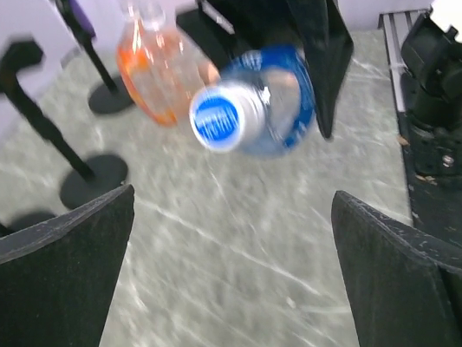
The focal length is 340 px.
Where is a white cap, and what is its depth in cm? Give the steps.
Location: (226, 111)
Edges: (194, 131), (259, 98)
Size in pixels = sqrt((259 - 194)**2 + (131 - 98)**2) = 73 px
Physical size ~ 3.7 cm
Depth = focal length * physical size / size in pixels = 340 * 3.7 / 73 = 17.2 cm
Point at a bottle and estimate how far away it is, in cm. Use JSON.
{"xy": [257, 111], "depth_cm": 17.2}
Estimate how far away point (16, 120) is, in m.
0.69
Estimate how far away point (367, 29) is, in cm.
69.6
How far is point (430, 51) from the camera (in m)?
0.37
